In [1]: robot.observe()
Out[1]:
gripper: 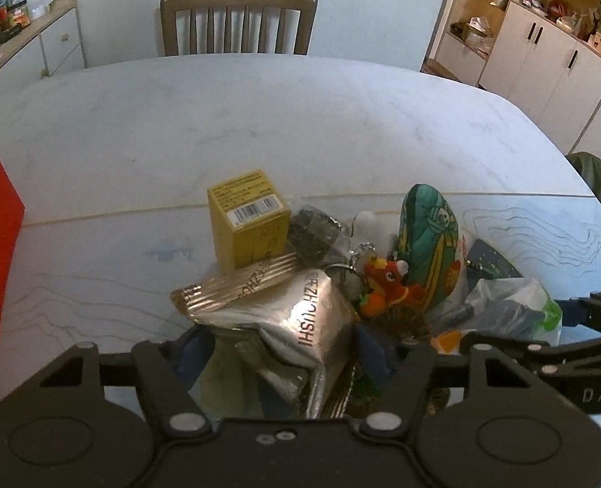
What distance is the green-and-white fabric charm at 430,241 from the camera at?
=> 191 millimeters
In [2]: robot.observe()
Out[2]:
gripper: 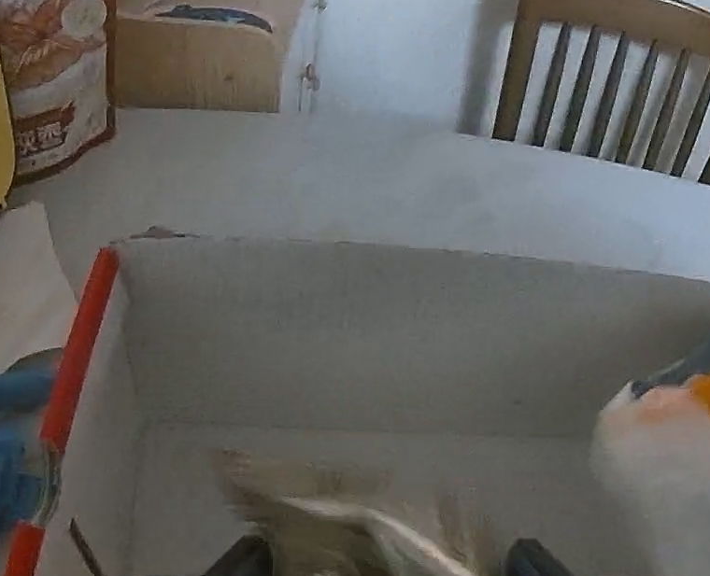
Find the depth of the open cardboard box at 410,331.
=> 292 millimeters
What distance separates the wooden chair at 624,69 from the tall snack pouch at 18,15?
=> 972 millimeters
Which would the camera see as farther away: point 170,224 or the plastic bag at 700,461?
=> point 170,224
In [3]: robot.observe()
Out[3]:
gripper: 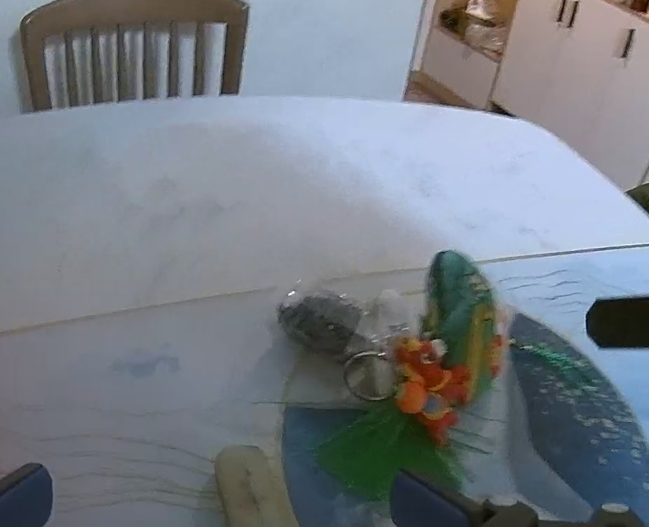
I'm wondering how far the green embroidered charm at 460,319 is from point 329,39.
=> 1150 millimeters
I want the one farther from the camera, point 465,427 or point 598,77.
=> point 598,77
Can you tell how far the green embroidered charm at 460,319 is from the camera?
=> 264 millimeters
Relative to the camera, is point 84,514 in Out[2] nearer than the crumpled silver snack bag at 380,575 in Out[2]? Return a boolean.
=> false
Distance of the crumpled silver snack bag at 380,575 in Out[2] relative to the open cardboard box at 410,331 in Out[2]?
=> 173 millimeters
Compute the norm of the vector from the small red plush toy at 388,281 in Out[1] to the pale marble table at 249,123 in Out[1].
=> 220 millimeters
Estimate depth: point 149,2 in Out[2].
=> 676 millimeters
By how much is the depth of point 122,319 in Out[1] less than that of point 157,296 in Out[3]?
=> 115 millimeters
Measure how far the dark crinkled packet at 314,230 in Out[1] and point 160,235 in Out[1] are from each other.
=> 110 millimeters
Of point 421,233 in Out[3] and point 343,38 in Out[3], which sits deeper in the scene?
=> point 343,38 in Out[3]
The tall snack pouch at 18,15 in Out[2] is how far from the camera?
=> 396 millimeters
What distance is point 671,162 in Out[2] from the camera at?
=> 1156 millimeters
